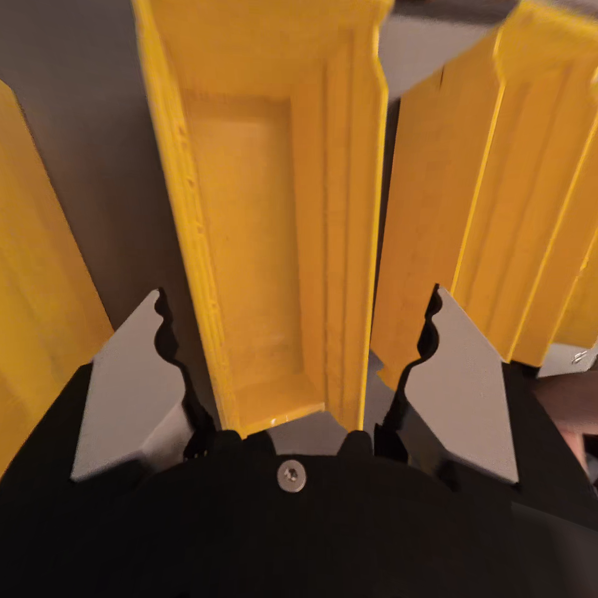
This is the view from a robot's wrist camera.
Is point [307, 347] nearer the camera than point [27, 101], or is it the reverse?
The closer one is point [27, 101].
Is point [276, 179] nearer the camera than point [114, 336], or is it the reverse?
The closer one is point [114, 336].
Is point [226, 198] nearer the camera than point [9, 119], or is it the reverse?
The closer one is point [9, 119].
Quick one: depth of point [469, 124]? Give it in meters. A rough figure will do.
The camera is 0.16m from point [469, 124].
